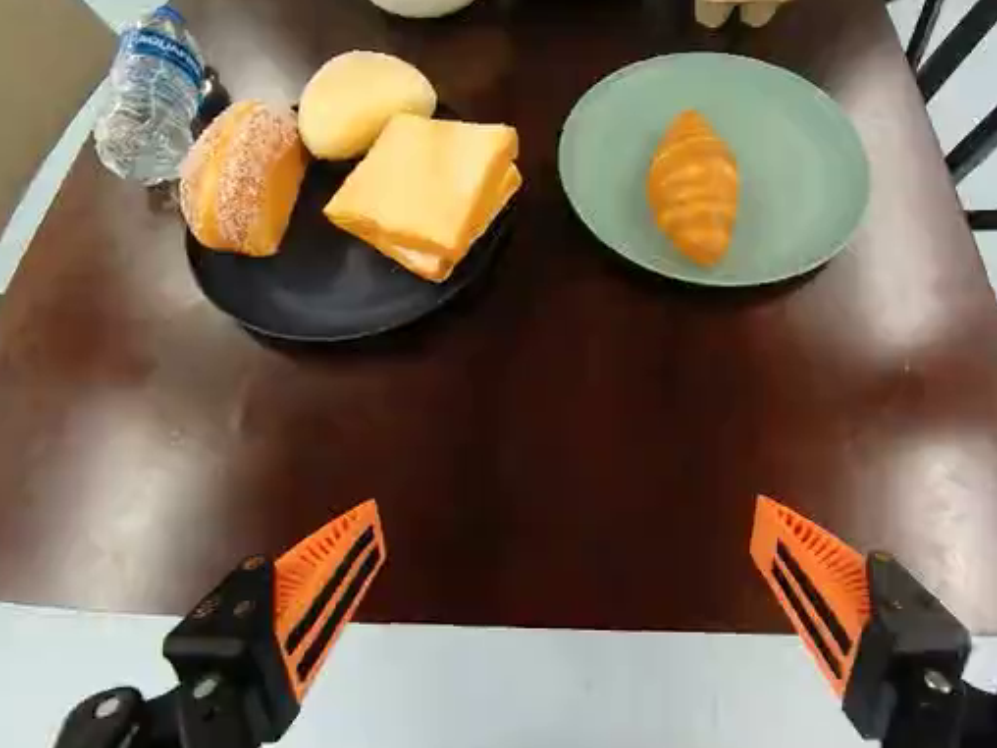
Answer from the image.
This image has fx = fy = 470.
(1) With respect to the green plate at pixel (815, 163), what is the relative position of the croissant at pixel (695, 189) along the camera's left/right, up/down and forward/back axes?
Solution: Left: 116 mm / down: 46 mm / back: 50 mm
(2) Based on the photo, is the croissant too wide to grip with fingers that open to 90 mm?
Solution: No
